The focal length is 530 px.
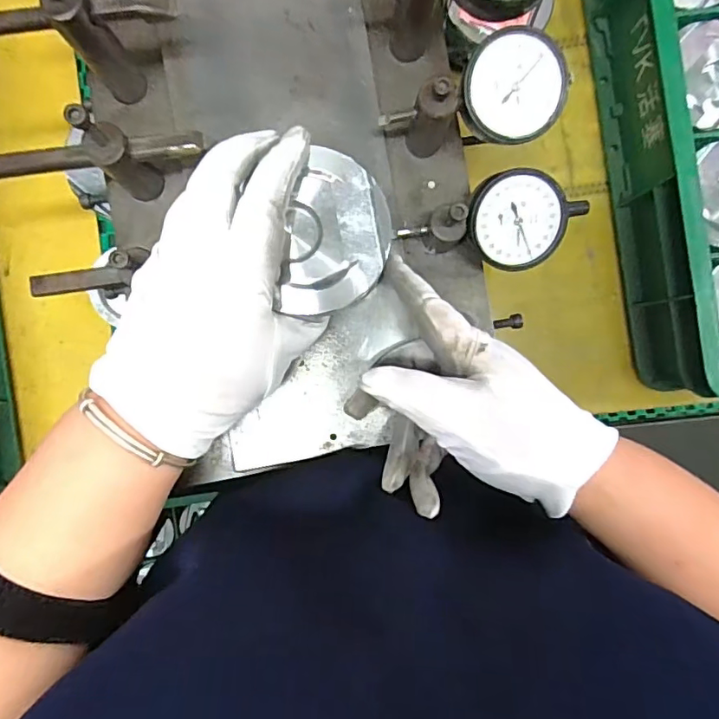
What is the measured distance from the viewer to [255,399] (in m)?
0.259

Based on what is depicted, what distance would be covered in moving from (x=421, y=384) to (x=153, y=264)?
0.138m

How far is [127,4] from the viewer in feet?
0.833

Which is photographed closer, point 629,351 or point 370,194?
point 370,194

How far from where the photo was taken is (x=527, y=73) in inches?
10.84

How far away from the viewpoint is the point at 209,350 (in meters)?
0.241

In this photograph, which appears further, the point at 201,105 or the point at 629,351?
the point at 629,351

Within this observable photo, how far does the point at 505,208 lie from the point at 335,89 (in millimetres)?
126

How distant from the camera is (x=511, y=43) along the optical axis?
10.65 inches

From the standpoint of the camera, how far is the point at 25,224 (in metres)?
0.456

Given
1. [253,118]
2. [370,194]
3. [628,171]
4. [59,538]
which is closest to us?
[59,538]

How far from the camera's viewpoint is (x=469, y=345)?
0.261 meters

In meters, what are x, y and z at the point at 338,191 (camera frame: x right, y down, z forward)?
(-0.011, -0.084, 0.262)

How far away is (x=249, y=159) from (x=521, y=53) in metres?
0.152

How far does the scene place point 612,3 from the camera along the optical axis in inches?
17.71

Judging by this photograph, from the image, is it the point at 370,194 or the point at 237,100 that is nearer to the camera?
the point at 370,194

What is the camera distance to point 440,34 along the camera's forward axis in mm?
329

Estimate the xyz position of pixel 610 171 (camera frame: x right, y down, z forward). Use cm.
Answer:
(22.6, -17.0, 47.5)

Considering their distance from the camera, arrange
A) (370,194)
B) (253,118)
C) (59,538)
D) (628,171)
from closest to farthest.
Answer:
(59,538)
(370,194)
(253,118)
(628,171)

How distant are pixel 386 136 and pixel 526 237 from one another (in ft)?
0.351

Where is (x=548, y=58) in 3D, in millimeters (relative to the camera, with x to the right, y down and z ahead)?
(99, -157, 275)

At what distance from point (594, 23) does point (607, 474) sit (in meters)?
0.426

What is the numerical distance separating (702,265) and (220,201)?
33.6cm
